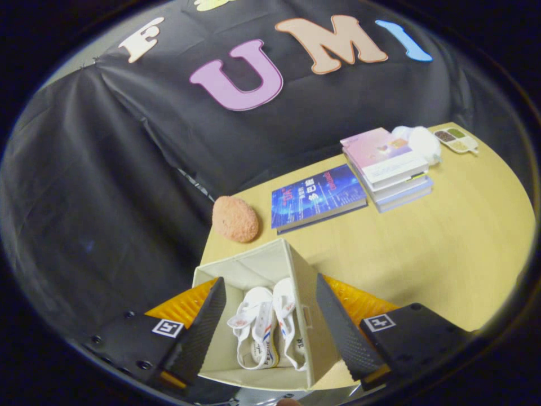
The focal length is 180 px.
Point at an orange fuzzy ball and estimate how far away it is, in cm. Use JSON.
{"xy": [235, 219], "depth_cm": 52.2}
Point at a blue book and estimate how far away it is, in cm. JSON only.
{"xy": [317, 197], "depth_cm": 49.4}
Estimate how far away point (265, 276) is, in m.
0.36
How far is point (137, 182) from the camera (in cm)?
57.8
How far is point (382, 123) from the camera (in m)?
0.59
